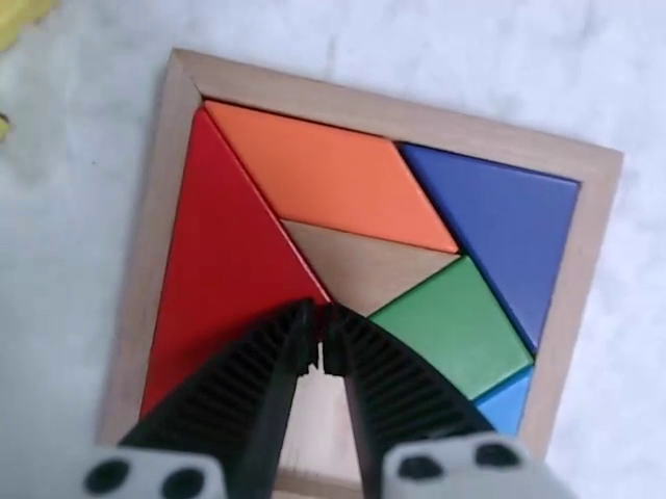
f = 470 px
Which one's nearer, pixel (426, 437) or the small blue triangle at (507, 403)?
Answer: Pixel (426, 437) is the nearer one.
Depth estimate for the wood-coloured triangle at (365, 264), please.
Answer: Maybe 12.4 cm.
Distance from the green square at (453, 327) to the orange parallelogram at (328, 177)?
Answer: It's about 5.2 cm.
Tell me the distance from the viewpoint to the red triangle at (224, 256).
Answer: Depth: 12.4 cm.
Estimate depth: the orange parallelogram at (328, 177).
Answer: Maybe 12.1 cm.
